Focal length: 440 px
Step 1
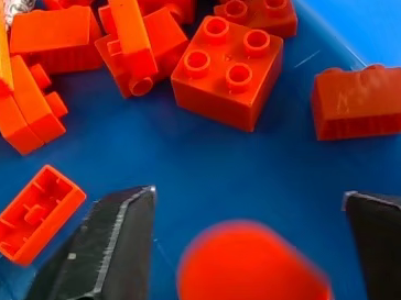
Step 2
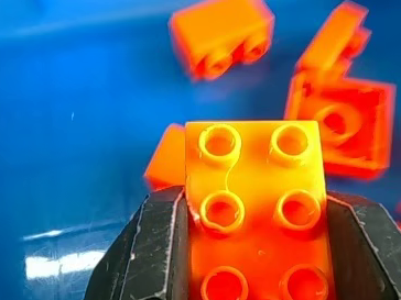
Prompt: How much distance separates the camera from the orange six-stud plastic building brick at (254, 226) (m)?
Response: 0.096 m

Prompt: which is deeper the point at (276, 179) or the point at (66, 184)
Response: the point at (66, 184)

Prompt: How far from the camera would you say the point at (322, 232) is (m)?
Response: 0.094 m

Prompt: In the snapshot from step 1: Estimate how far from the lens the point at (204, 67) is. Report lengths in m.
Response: 0.154 m

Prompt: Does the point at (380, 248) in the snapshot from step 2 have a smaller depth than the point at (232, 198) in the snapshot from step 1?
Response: yes

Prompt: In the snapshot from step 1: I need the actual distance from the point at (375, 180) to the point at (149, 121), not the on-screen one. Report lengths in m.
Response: 0.087 m

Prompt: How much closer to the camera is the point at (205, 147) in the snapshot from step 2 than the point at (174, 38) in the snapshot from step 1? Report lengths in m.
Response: 0.067 m

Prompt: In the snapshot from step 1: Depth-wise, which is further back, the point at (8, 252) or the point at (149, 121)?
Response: the point at (149, 121)

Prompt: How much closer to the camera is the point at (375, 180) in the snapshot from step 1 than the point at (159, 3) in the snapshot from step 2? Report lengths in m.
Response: 0.023 m

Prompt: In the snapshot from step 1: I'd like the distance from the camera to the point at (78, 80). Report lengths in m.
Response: 0.183 m

